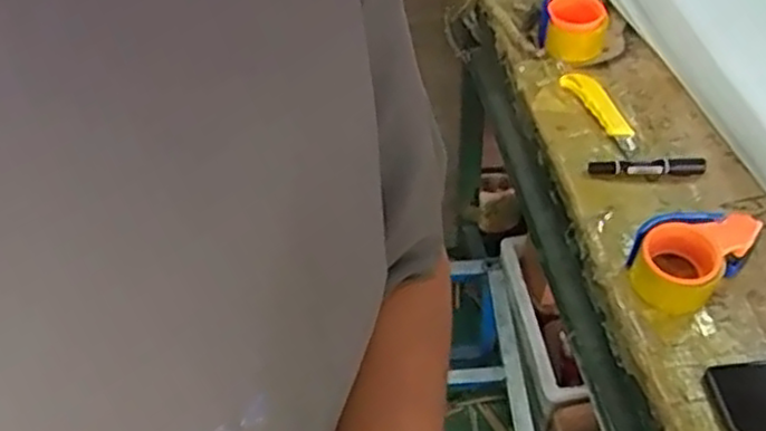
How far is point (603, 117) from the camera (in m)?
1.00
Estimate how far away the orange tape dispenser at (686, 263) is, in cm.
80.9
